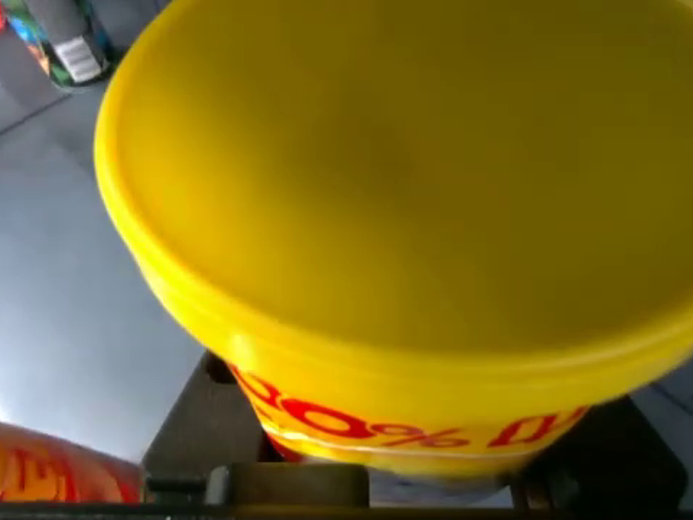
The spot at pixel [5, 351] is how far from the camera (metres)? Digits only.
0.305
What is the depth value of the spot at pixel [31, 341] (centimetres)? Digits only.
30.8
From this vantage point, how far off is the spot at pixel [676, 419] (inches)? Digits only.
10.2
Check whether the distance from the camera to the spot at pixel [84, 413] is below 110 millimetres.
no
